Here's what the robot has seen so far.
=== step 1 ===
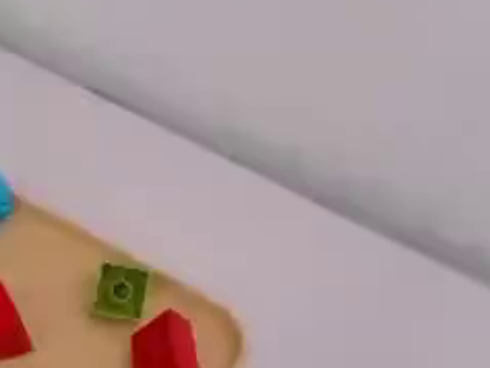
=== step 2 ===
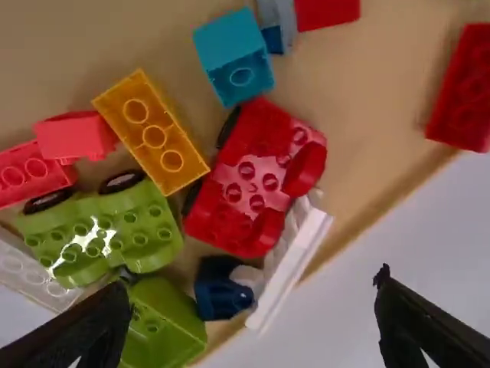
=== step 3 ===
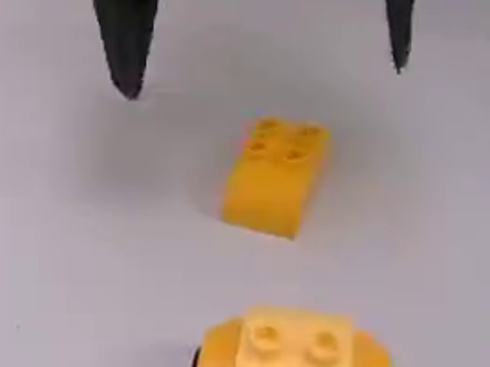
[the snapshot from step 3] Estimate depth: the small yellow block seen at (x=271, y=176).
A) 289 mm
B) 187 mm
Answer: A
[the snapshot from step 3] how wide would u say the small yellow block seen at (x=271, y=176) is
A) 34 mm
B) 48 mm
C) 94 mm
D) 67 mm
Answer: A
